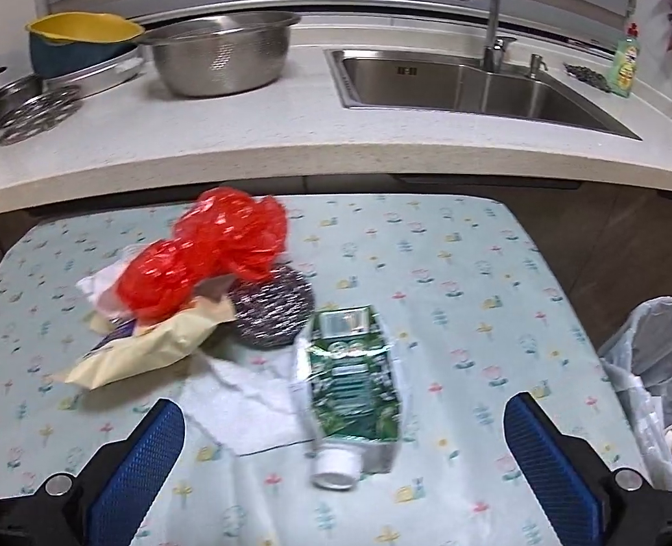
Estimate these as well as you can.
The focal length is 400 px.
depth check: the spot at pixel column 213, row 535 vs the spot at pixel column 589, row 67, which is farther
It's the spot at pixel column 589, row 67.
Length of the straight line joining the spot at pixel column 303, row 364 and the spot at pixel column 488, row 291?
My estimate is 19.3 cm.
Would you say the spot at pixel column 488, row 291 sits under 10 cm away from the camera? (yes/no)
No.
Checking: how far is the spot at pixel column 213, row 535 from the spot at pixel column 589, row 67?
Around 131.9 cm.
